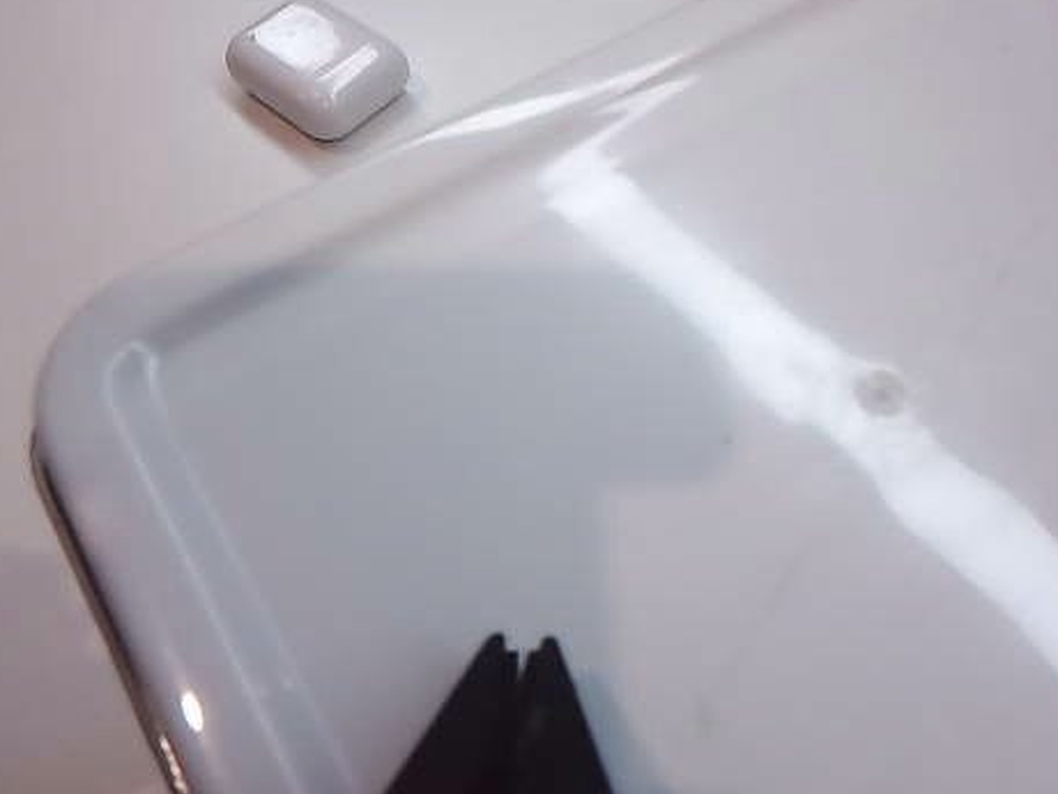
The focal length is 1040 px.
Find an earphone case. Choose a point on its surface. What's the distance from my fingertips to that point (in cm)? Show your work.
Where the fingertips would meet: at (525, 682), depth ~ 9.6 cm
Earphone case: at (318, 65), depth ~ 34.7 cm
Forward = object depth - fingertip depth = 34.7 - 9.6 = 25.1 cm
Right of the fingertips ~ -9.2 cm
Down from the fingertips ~ -10.7 cm
Straight-line distance = sqrt(forward**2 + right**2 + down**2) = sqrt(25.1**2 + (-9.2)**2 + (-10.7)**2) = 28.8 cm
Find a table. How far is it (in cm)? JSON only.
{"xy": [60, 185], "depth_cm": 34.4}
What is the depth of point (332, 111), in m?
0.35
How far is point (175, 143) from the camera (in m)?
0.35
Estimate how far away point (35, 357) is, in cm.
30.7
